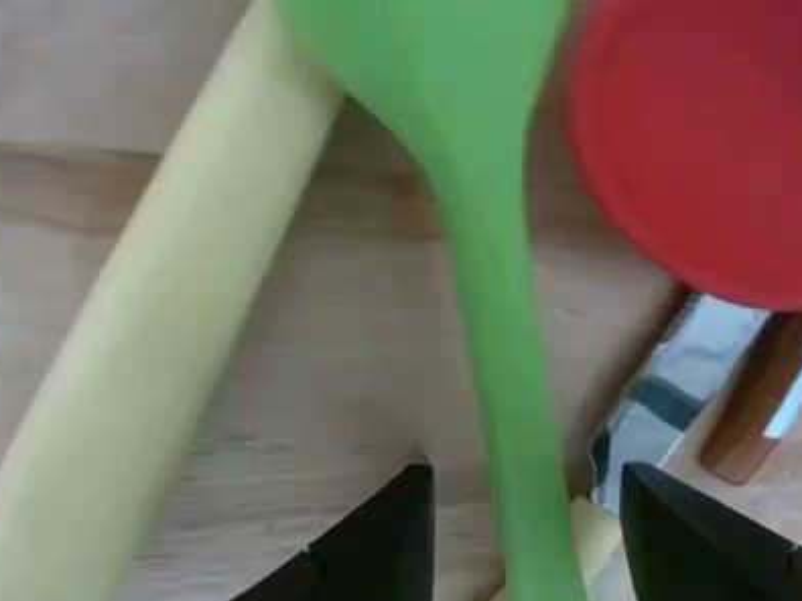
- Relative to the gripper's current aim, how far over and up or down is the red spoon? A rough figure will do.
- 32 millimeters to the right and 50 millimeters up, then it's aligned.
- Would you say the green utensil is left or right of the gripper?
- Left, that's it.
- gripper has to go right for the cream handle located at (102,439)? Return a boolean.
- false
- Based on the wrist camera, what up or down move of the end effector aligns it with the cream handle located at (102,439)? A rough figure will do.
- Looks like 22 millimeters up.
